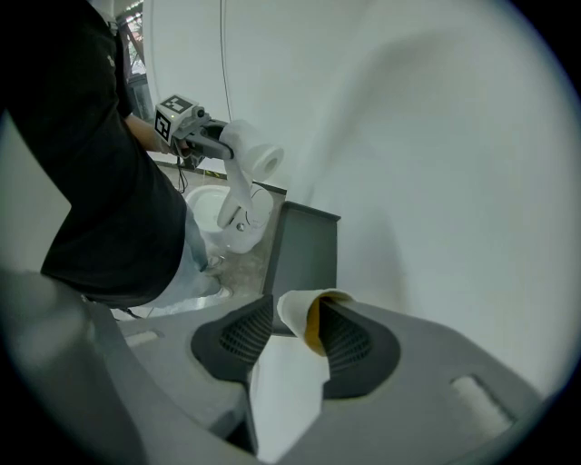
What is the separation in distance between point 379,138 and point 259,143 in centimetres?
18.3

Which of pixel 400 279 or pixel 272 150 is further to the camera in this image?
pixel 272 150

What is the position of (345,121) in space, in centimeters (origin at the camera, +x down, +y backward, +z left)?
(-27.2, -27.7, -13.5)

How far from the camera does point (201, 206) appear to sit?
110.7cm

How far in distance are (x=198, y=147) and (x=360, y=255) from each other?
329mm

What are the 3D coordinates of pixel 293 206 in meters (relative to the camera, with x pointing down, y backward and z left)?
(-0.036, -0.209, -0.004)

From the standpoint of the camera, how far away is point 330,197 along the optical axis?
11.05 inches

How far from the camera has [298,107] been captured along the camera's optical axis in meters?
0.74

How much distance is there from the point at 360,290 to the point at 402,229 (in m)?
0.08

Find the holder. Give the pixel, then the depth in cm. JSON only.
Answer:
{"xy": [308, 250], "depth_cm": 19.3}

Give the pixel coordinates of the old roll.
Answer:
(304,319)

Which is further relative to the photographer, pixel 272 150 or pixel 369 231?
pixel 272 150

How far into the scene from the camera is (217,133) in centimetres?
24.3

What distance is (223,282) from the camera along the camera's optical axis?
44.03 inches

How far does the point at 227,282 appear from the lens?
1126 millimetres

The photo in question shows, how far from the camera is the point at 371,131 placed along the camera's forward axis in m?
0.17

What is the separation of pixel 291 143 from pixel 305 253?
1.03 m

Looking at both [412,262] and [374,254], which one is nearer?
[412,262]

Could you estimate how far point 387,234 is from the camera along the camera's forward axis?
12.0 cm
